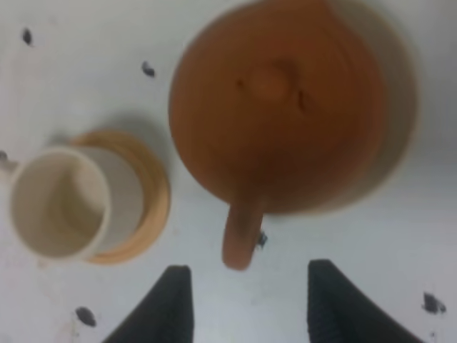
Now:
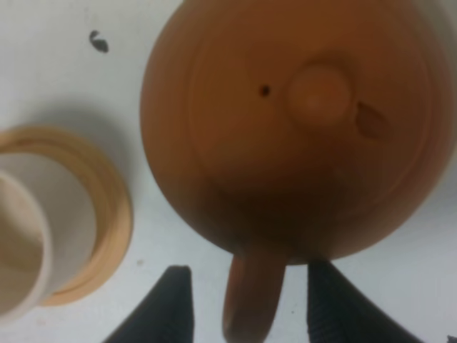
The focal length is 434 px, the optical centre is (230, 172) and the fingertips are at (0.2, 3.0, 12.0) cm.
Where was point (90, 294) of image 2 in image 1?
[137, 257]
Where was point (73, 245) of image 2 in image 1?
[126, 210]
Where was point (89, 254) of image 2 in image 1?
[138, 223]
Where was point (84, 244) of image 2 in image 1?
[134, 212]
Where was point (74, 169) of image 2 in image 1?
[130, 160]
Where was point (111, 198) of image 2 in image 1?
[155, 182]
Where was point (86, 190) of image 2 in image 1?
[136, 175]
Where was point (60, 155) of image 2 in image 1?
[120, 150]
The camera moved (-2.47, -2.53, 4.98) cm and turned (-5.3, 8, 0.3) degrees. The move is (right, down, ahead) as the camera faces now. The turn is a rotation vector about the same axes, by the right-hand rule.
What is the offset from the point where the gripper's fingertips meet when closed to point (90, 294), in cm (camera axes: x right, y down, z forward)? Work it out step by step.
Same point in image 1: (137, 257)
Lens distortion: small
Without the rotation = (137, 257) rotated by (5.3, -8, -0.3) degrees = (73, 219)
Parallax in y = 219 − 294 = -75 px
Pixels from centre = 219 − 172 = 47 px
Depth = (focal length × move down − pixels from centre × move ahead) ÷ parallax = (434 × (-2.53) − 47 × 4.98) ÷ (-75) = (-1098.02 − 234.06) ÷ (-75) = -1332.08 ÷ (-75) = 17.8 cm
Right of the camera = (x − centre x) × depth ÷ focal length = (90 − 230) × 17.8 ÷ 434 = -5.7 cm
Down from the camera = (y − centre y) × depth ÷ focal length = (294 − 172) × 17.8 ÷ 434 = 5.0 cm
Offset = (right, down, depth) − fingertips = (-5.7, 5.0, 17.8) − (0.2, 3.0, 12.0) = (-5.9, 2.0, 5.8) cm
Would the fingertips close on that exact spot? no
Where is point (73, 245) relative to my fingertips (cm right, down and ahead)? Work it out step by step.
Same point in image 1: (126, 210)
Lens distortion: small
Without the rotation = (126, 210) rotated by (5.3, -8, -0.3) degrees = (60, 171)
Parallax in y = 171 − 245 = -74 px
Pixels from centre = 171 − 172 = -1 px
Depth = (focal length × move down − pixels from centre × move ahead) ÷ parallax = (434 × (-2.53) − (-1) × 4.98) ÷ (-74) = (-1098.02 − (-4.98)) ÷ (-74) = -1093.04 ÷ (-74) = 14.8 cm
Right of the camera = (x − centre x) × depth ÷ focal length = (73 − 230) × 14.8 ÷ 434 = -5.4 cm
Down from the camera = (y − centre y) × depth ÷ focal length = (245 − 172) × 14.8 ÷ 434 = 2.5 cm
Offset = (right, down, depth) − fingertips = (-5.4, 2.5, 14.8) − (0.2, 3.0, 12.0) = (-5.6, -0.5, 2.8) cm
Would the fingertips close on that exact spot? no
